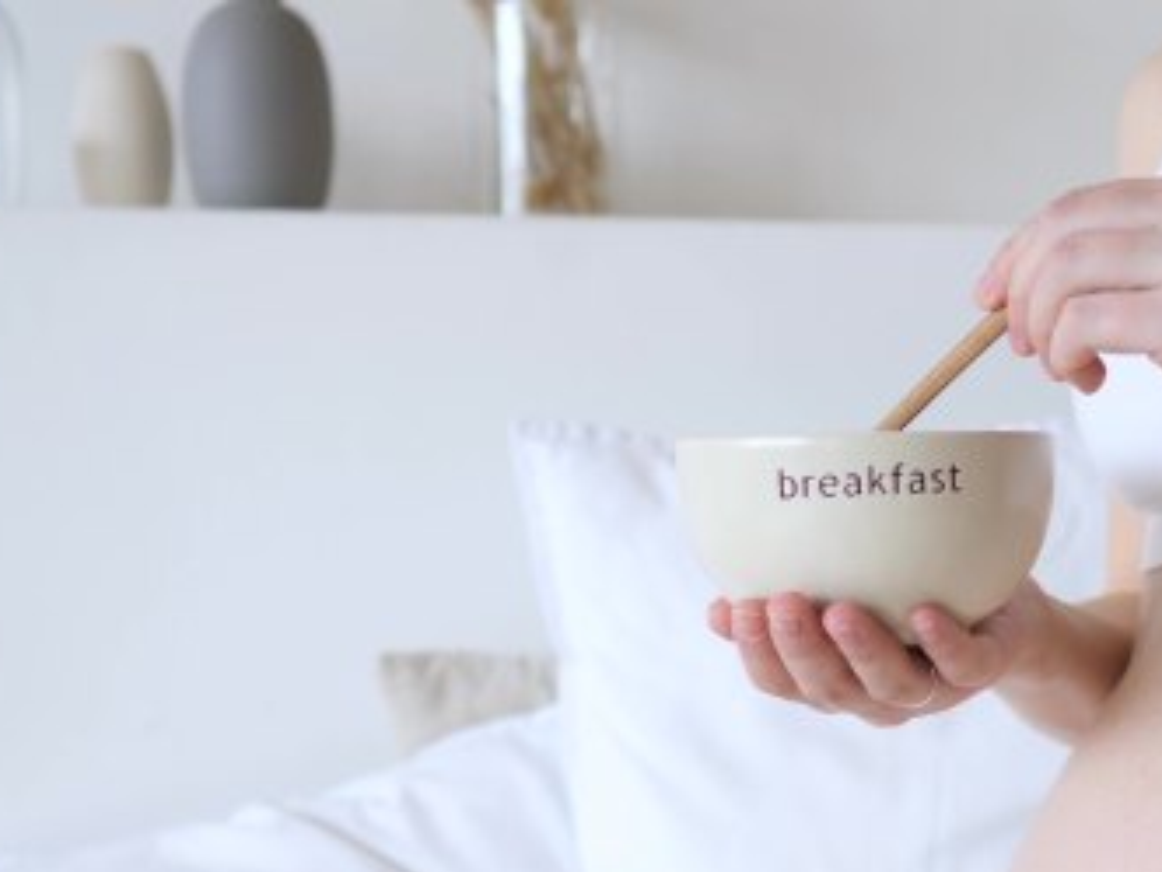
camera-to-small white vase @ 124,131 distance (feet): 7.6
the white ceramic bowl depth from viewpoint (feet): 4.5
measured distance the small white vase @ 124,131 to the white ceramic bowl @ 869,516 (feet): 3.5
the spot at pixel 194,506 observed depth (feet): 7.4
